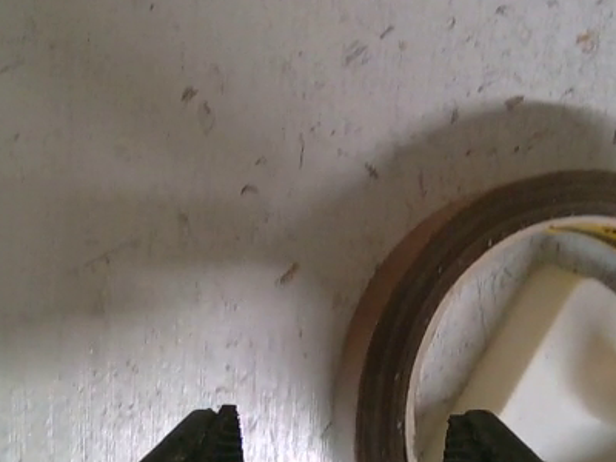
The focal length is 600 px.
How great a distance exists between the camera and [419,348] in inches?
4.43

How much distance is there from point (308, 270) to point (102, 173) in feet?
0.147

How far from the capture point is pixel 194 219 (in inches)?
4.72

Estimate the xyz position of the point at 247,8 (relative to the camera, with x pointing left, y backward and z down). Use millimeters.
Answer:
(12, -116, -43)

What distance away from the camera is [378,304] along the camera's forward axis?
4.64 inches

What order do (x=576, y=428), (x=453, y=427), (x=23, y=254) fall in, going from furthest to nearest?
1. (x=576, y=428)
2. (x=23, y=254)
3. (x=453, y=427)

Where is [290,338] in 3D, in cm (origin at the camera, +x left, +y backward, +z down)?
(0.4, -12.9, 2.3)

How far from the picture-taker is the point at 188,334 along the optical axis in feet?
0.405

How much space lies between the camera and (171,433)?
79 millimetres

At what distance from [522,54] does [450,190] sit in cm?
3.5

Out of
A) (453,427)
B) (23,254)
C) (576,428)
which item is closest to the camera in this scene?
(453,427)

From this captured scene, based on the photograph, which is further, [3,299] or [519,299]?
[519,299]

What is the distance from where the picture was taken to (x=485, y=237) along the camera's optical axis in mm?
115

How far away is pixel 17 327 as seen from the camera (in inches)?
4.53

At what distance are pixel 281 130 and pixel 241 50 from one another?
1.7cm

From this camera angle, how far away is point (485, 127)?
13.3 cm

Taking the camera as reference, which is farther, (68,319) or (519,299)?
(519,299)

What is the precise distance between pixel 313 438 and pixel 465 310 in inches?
1.79

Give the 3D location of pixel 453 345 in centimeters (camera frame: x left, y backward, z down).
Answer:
(-3.4, -13.9, 2.7)

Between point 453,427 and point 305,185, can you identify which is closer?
point 453,427

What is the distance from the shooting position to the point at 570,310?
0.425 feet

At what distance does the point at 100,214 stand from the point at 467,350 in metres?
0.087

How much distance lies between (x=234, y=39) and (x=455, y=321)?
7.9 centimetres
